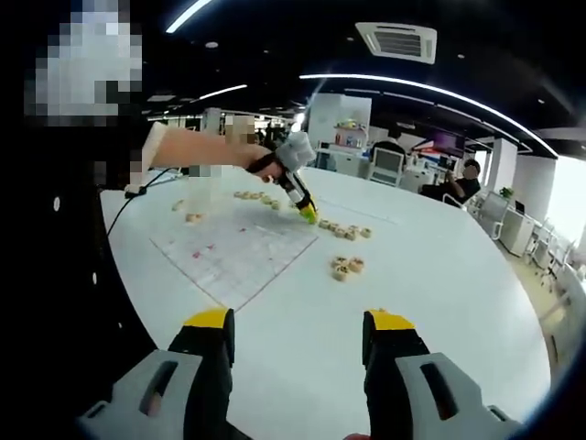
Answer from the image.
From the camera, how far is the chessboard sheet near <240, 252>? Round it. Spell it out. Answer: thirty-three centimetres
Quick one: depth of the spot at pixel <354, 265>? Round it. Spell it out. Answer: thirty-one centimetres
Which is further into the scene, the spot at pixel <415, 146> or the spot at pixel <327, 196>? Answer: the spot at pixel <415, 146>
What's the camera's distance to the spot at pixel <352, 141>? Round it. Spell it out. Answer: three hundred seventy-one centimetres
